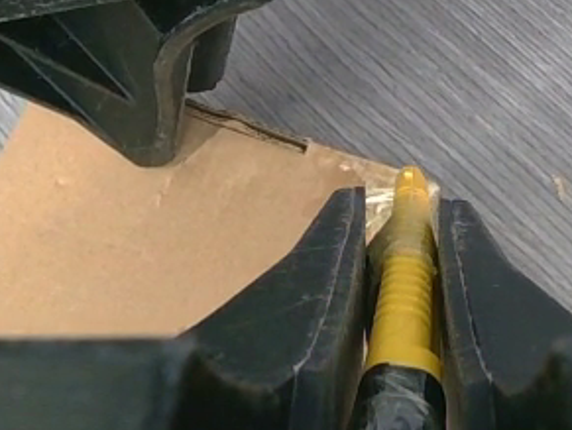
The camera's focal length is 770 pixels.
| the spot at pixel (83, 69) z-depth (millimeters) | 197 |
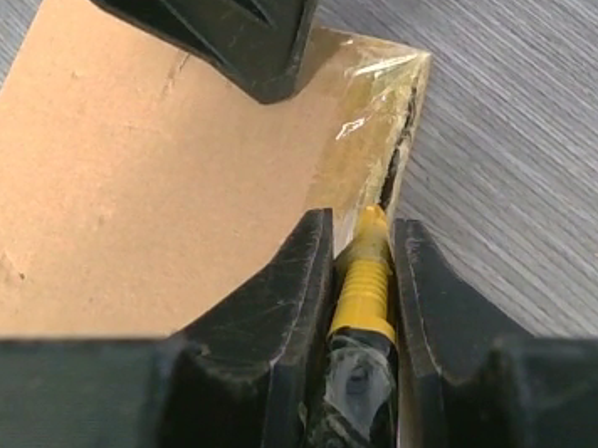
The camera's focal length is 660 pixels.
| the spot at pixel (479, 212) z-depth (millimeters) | 226 |
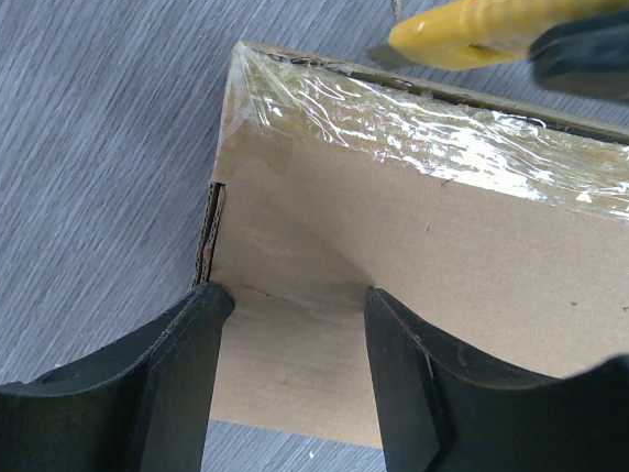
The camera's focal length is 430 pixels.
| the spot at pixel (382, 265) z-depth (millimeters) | 147 |
